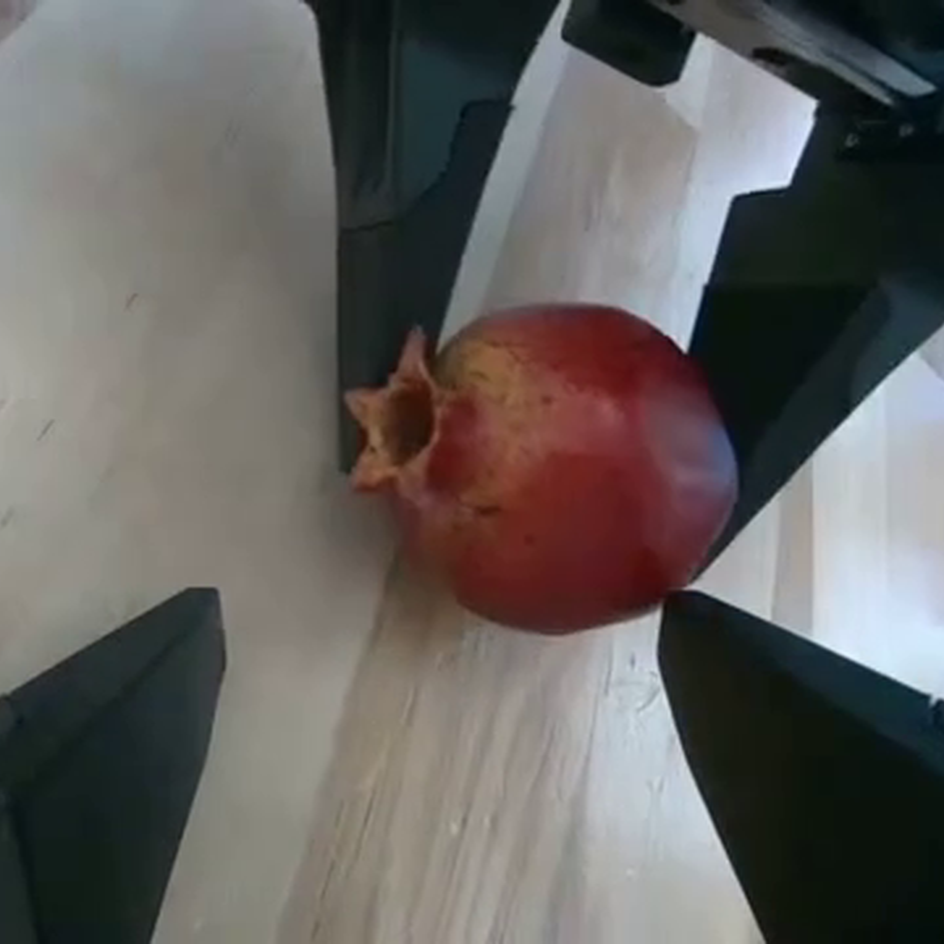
left or right to line up w/ the small red fruit near 549,454?

Right.

Find how much the small red fruit near 549,454 is above or below the end effector axis, per the wrist camera.

Up 2.2 centimetres.

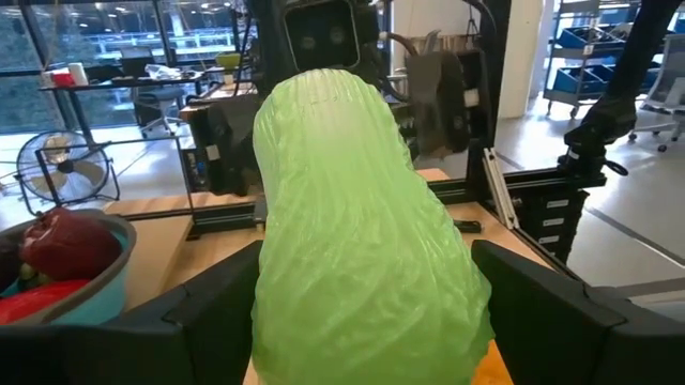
left or right to line up w/ the fruit near 72,247?

Left.

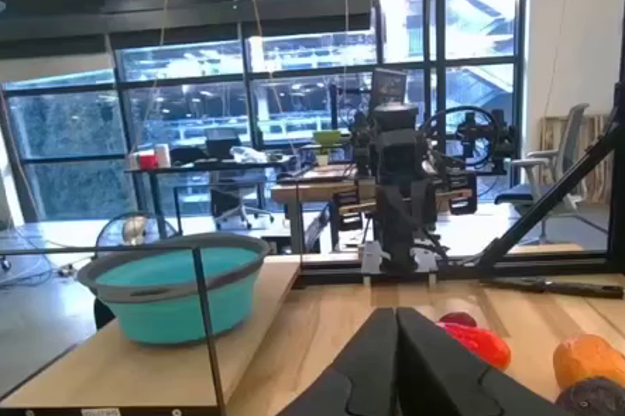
left or right to line up w/ the fruit near 586,357?

Right.

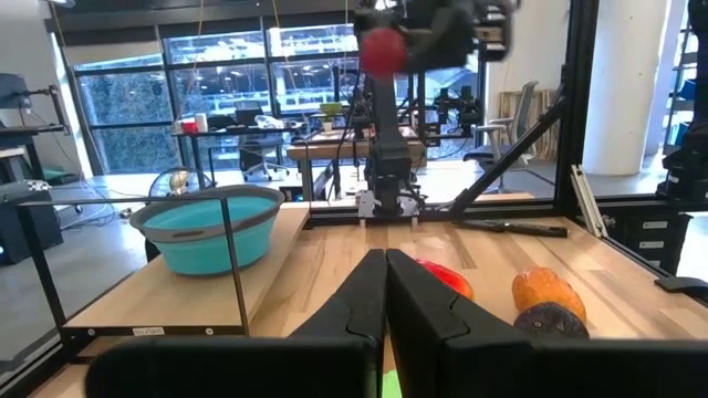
left or right to line up w/ the blue bowl near 195,255?

Left.

